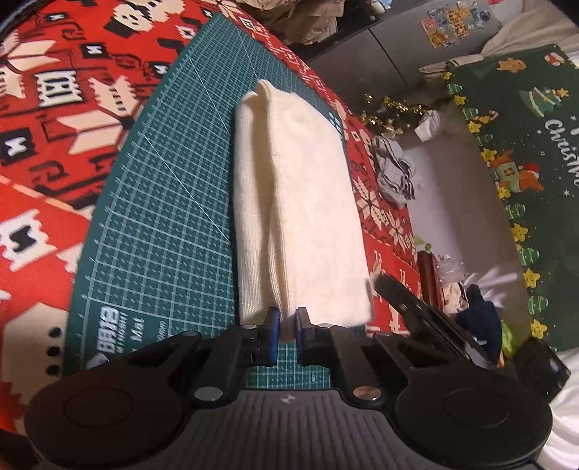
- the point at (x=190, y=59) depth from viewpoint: 0.202 metres
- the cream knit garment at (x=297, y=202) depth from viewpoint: 0.192 metres
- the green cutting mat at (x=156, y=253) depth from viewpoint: 0.147 metres
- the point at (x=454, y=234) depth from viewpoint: 1.048 metres
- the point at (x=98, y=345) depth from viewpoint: 0.106 metres
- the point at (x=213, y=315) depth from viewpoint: 0.167 metres
